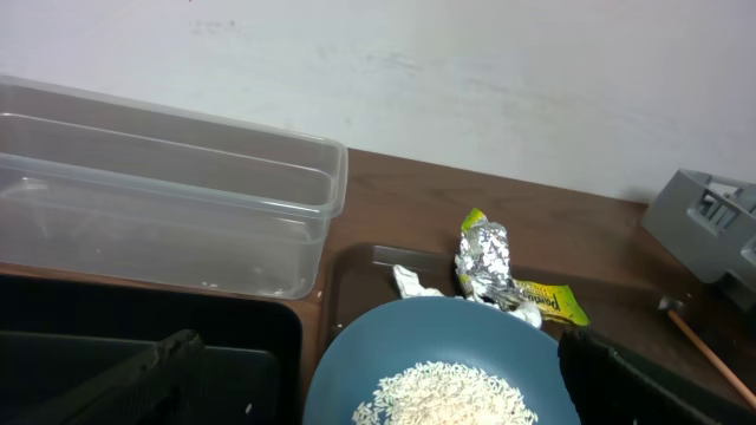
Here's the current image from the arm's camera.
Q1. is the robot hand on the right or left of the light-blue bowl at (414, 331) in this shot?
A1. left

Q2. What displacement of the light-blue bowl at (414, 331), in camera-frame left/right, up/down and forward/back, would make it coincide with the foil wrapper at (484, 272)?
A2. right by 73 millimeters; up by 32 millimeters; forward by 77 millimeters

